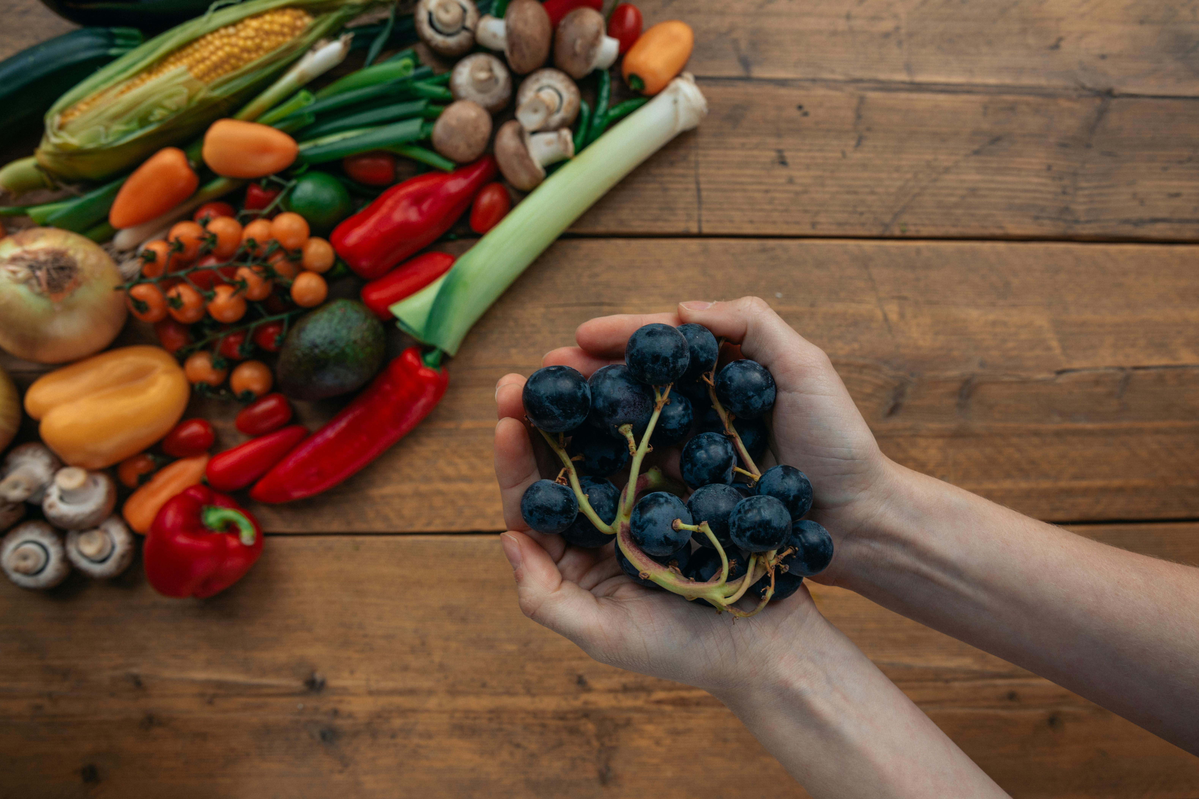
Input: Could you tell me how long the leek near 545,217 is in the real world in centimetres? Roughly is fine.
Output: 24 cm
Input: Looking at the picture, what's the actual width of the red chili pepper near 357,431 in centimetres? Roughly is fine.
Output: 4 cm
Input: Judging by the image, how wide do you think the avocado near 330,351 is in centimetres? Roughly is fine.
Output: 5 cm
